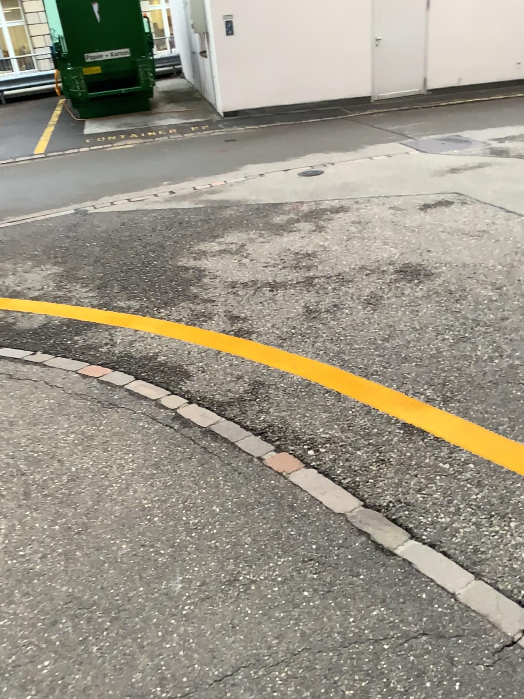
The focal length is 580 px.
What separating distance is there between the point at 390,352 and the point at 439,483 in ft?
3.07

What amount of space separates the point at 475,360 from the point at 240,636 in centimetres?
171

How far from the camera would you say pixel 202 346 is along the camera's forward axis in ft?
10.3

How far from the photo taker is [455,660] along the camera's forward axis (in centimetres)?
144

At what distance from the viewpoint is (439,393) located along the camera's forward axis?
2.50m

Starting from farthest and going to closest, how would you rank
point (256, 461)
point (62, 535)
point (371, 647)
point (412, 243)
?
1. point (412, 243)
2. point (256, 461)
3. point (62, 535)
4. point (371, 647)

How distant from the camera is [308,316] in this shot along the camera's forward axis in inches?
131

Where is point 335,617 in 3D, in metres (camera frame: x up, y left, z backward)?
(-0.76, -0.21, -1.59)

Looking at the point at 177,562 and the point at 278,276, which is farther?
the point at 278,276

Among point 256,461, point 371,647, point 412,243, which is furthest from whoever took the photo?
point 412,243

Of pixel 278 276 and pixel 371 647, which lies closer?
pixel 371 647

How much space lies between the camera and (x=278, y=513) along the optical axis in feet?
6.41

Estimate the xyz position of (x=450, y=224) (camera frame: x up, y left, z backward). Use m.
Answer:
(0.93, -1.49, -4.55)

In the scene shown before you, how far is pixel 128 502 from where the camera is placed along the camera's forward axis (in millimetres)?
2068

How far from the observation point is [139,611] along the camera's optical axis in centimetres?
166

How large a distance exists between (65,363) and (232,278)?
1.36m

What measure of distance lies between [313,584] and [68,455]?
45.9 inches

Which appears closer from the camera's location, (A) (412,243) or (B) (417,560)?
(B) (417,560)

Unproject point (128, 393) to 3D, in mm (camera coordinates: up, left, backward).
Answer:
(-243, 627, -2732)

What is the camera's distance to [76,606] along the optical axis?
170 centimetres

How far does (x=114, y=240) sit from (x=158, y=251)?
574mm

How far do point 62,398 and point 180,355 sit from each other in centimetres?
64

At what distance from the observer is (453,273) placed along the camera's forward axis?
3.66 m
